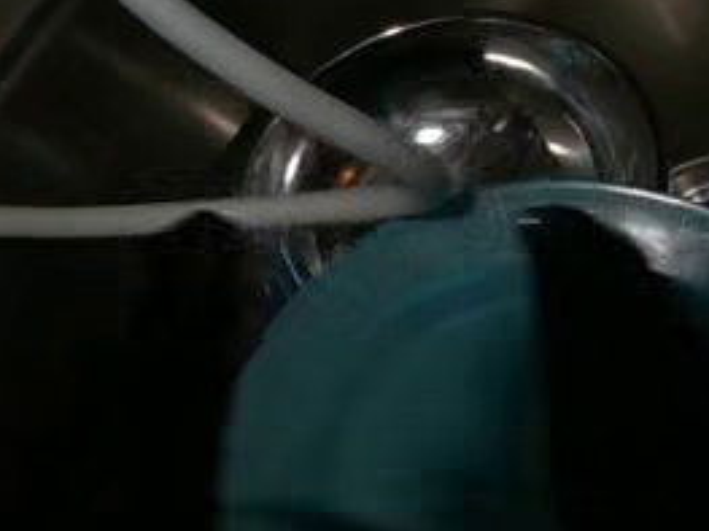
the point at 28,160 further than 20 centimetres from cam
yes
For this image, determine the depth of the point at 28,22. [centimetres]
about 37.9 centimetres
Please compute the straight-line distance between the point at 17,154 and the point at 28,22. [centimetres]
about 4.7 centimetres
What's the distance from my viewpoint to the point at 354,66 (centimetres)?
about 43.8 centimetres
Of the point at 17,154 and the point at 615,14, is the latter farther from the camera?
yes
